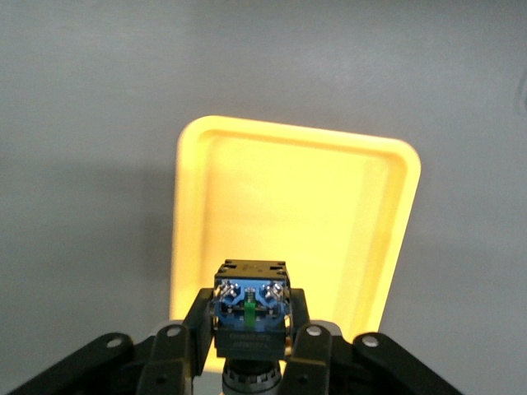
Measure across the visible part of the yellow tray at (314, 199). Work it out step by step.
Actual size: about 26.3 cm
Edge pixels: (175, 214), (401, 243)
Apparent size = sqrt((401 - 175)^2 + (243 - 214)^2) = 228 px
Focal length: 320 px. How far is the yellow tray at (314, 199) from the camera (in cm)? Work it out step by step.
Depth = focal length * actual size / apparent size = 320 * 26.3 / 228 = 36.9 cm
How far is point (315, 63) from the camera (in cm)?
34.2
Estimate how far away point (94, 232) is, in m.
0.40
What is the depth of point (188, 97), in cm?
35.4
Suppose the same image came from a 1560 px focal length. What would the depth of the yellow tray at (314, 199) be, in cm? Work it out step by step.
Depth = focal length * actual size / apparent size = 1560 * 26.3 / 228 = 179.9 cm
